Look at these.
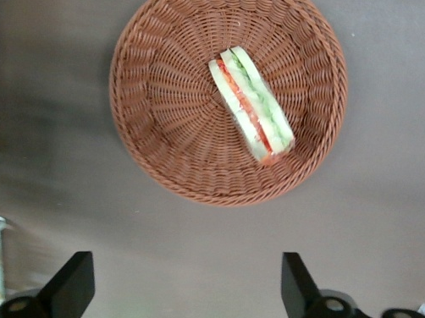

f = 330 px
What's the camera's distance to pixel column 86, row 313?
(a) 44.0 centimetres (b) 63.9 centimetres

(b) 63.9 centimetres

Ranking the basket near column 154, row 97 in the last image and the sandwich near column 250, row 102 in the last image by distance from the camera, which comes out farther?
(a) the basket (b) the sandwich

(a) the basket

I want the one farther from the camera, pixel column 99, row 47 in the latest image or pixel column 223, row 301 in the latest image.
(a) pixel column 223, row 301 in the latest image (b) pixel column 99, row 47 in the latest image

(a) pixel column 223, row 301 in the latest image

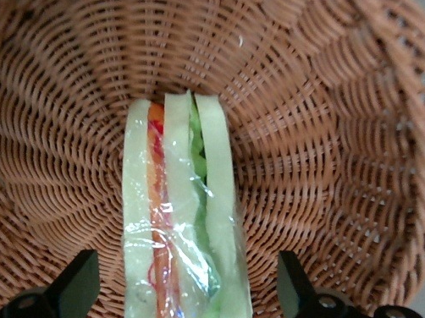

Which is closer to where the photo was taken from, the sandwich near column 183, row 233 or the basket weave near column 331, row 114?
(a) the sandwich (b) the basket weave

(a) the sandwich

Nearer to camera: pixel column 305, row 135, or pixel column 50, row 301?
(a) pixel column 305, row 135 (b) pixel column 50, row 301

(b) pixel column 50, row 301

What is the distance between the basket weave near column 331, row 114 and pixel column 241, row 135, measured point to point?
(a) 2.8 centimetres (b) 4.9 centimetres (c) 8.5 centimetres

(b) 4.9 centimetres

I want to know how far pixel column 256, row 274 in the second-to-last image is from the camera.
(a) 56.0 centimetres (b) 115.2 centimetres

(a) 56.0 centimetres

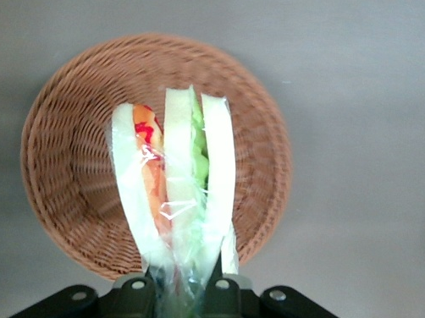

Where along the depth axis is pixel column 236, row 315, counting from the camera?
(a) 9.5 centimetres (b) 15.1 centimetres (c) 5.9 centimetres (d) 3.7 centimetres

(a) 9.5 centimetres

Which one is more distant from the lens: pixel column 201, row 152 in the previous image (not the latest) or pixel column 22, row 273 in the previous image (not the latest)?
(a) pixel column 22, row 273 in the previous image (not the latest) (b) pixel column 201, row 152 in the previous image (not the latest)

(a) pixel column 22, row 273 in the previous image (not the latest)

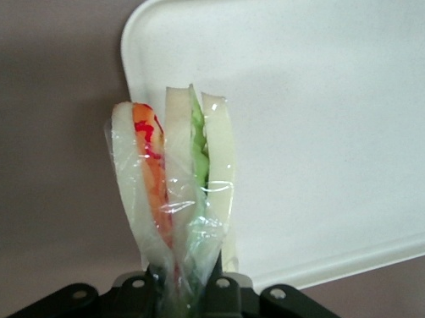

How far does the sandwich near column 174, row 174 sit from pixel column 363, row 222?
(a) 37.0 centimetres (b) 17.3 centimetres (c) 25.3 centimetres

(c) 25.3 centimetres

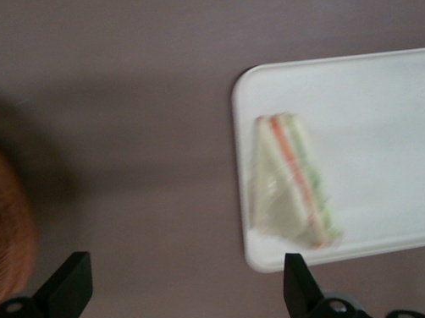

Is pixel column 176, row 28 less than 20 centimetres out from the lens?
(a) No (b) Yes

(a) No

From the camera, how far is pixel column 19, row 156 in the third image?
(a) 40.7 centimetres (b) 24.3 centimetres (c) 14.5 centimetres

(a) 40.7 centimetres

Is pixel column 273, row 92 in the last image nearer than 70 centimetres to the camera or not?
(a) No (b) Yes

(b) Yes

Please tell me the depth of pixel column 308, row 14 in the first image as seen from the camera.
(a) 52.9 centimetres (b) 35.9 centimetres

(b) 35.9 centimetres

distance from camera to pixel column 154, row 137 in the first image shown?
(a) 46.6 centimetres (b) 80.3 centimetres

(a) 46.6 centimetres

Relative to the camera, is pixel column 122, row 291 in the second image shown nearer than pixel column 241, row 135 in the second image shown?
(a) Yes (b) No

(b) No

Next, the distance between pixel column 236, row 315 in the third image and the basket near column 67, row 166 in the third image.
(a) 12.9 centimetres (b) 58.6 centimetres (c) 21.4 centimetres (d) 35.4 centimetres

(d) 35.4 centimetres

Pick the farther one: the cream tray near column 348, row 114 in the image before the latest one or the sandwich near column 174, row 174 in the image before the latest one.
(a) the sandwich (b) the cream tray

(b) the cream tray

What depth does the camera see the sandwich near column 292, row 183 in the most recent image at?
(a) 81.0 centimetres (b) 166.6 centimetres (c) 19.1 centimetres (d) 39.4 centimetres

(d) 39.4 centimetres

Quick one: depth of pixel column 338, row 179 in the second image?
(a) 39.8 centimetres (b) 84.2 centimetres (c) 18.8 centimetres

(c) 18.8 centimetres

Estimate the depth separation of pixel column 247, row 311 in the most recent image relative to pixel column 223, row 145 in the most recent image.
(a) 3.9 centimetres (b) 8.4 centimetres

(b) 8.4 centimetres

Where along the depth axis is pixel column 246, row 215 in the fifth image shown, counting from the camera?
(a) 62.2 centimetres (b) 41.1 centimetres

(b) 41.1 centimetres

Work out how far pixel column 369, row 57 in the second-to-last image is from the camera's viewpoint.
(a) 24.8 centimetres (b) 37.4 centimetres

(a) 24.8 centimetres

